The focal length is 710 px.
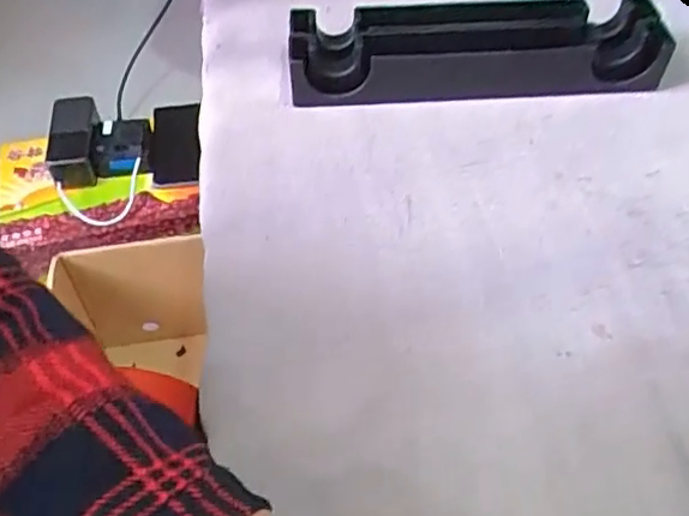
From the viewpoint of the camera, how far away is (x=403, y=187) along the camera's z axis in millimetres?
348

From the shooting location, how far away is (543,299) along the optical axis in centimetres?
30.1

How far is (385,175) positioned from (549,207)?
0.079m

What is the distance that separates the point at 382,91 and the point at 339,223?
9.1 cm

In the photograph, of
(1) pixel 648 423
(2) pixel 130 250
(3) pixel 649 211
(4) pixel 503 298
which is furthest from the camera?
(2) pixel 130 250

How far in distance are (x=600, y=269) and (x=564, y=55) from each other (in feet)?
0.428

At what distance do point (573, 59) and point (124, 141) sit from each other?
0.715 metres

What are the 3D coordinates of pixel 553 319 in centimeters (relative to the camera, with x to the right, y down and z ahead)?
(8.6, 2.6, 29.4)

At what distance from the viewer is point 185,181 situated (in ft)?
3.067

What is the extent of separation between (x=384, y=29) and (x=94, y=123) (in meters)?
0.712

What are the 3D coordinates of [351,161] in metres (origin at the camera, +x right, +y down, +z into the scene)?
(0.003, -0.049, 0.361)

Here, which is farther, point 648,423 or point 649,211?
point 649,211

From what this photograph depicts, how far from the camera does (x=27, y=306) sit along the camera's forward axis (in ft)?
0.716

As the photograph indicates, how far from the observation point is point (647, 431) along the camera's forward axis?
0.879 feet

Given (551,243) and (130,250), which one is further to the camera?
(130,250)

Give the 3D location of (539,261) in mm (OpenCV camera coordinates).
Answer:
(86, 1, 315)

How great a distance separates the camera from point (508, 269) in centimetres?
31.1

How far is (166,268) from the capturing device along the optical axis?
0.809m

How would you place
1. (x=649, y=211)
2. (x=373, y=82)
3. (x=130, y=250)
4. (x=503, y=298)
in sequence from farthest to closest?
(x=130, y=250) > (x=373, y=82) > (x=649, y=211) > (x=503, y=298)

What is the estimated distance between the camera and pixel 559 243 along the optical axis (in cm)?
32.2

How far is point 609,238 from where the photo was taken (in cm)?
32.4

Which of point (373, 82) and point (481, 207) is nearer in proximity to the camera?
point (481, 207)

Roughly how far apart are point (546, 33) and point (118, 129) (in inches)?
28.06
